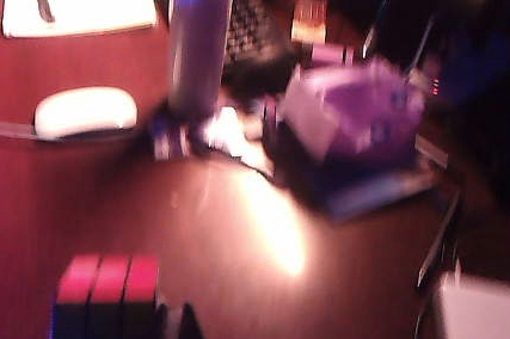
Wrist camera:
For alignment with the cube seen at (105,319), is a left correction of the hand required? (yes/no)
Yes.

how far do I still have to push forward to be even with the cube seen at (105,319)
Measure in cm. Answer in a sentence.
To be level with the cube seen at (105,319), the gripper must still advance 13.6cm.

